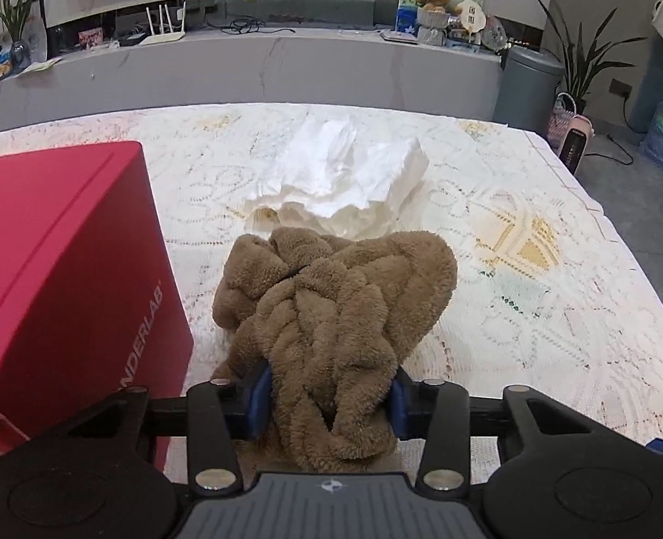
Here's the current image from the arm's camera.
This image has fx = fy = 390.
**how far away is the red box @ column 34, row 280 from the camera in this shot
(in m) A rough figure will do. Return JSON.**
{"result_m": 0.07}

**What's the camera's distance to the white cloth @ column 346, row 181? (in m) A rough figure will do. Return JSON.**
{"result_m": 0.25}

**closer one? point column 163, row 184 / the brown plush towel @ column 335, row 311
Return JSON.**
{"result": "brown plush towel @ column 335, row 311"}

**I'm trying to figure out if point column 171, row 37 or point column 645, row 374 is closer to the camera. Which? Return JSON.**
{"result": "point column 645, row 374"}

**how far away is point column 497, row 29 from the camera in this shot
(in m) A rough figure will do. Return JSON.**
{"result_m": 1.34}

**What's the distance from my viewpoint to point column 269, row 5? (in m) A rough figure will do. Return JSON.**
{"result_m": 1.38}

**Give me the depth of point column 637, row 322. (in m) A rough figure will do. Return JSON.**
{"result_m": 0.22}

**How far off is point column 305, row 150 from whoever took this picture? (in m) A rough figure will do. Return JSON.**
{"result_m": 0.27}

